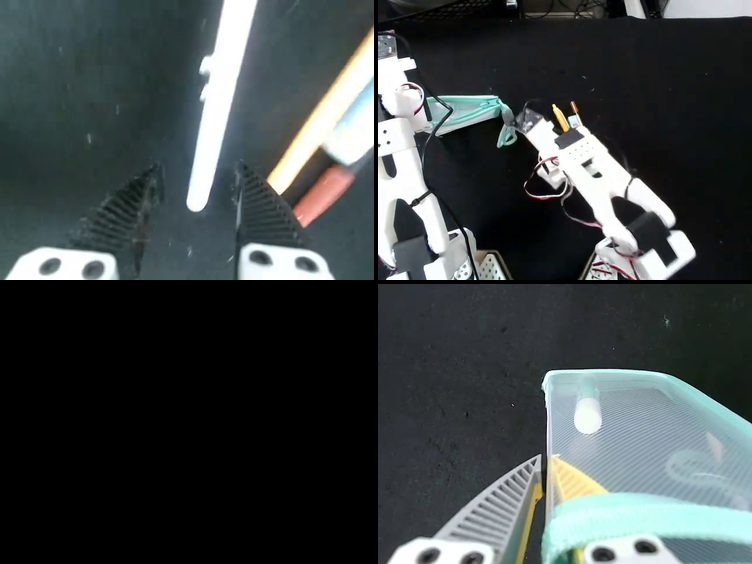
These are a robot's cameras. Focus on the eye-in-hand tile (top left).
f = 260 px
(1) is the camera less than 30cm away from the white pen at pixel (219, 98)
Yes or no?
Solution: Yes
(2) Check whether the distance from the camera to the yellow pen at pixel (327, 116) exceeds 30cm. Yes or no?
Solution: No
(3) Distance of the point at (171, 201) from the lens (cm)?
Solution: Roughly 16.2cm from the viewpoint.
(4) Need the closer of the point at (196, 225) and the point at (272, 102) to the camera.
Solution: That's the point at (272, 102).
